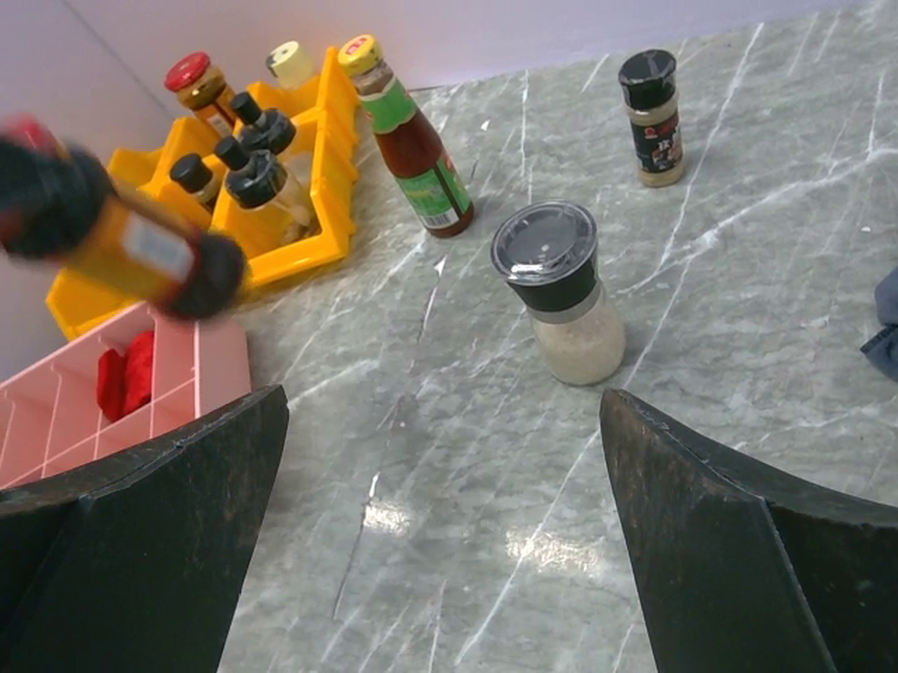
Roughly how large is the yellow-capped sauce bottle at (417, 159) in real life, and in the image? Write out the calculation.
True size ~ 19.2 cm
Edge pixels: (355, 40), (457, 235)
Size in the image = sqrt((457 - 355)**2 + (235 - 40)**2) = 220 px
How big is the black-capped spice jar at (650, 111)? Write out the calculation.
True size ~ 11.0 cm
Edge pixels: (645, 51), (657, 187)
Size in the image = sqrt((657 - 645)**2 + (187 - 51)**2) = 137 px
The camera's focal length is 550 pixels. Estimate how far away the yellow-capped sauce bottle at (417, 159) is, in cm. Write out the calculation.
Depth = focal length * true size / size in the image = 550 * 19.2 / 220 = 48.0 cm
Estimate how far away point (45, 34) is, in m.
0.71
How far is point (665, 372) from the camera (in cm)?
38.6
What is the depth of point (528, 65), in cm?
64.3
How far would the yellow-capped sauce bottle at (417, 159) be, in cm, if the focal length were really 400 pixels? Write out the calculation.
Depth = focal length * true size / size in the image = 400 * 19.2 / 220 = 34.9 cm
